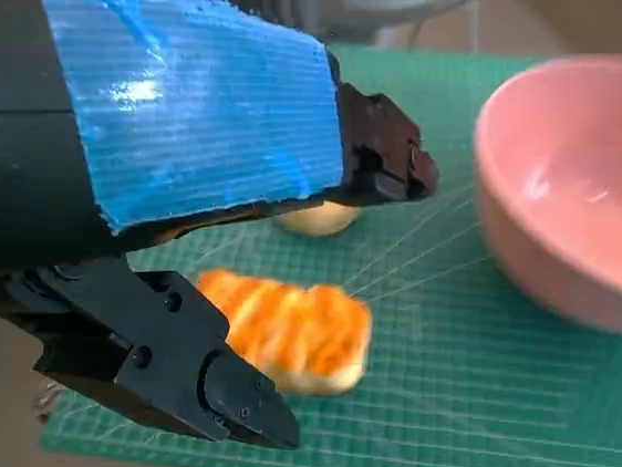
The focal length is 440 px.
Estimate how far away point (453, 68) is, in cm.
43.9
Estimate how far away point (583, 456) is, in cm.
23.8
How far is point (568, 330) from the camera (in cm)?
28.0
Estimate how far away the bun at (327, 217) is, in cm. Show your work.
Physical size ≈ 6.3 cm
Opposite edges: (280, 227), (363, 211)
Size in the image = sqrt((363 - 280)^2 + (227 - 211)^2) = 85 px
Distance from the camera = focal length * physical size / size in the image = 440 * 6.3 / 85 = 32.6 cm
